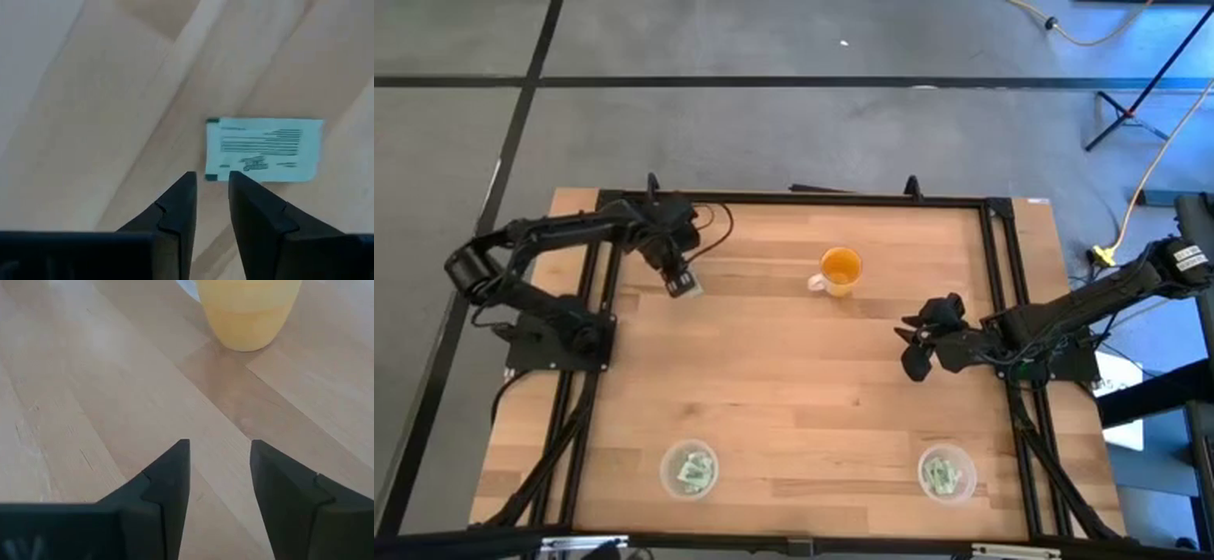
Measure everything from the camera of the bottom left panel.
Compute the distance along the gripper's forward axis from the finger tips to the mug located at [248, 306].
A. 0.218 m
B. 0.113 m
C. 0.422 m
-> B.
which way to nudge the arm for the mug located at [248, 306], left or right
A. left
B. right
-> B.
